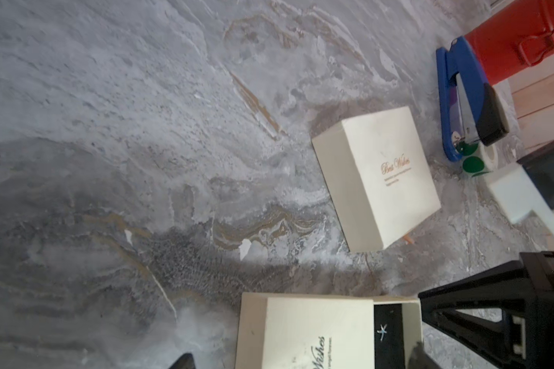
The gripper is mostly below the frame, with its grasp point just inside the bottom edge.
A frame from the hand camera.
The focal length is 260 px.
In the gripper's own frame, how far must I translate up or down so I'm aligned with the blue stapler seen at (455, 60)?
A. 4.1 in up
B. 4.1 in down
A. 4.1 in up
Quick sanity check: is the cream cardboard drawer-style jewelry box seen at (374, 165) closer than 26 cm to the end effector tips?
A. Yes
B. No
A. Yes
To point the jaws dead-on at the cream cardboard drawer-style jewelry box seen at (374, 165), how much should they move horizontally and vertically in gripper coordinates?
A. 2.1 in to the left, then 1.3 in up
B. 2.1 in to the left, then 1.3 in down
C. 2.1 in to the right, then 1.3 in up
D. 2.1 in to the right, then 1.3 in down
C. 2.1 in to the right, then 1.3 in up
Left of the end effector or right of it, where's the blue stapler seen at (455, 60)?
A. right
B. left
A. right
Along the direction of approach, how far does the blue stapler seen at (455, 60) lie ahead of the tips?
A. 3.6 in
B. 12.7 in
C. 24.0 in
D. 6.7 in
B. 12.7 in
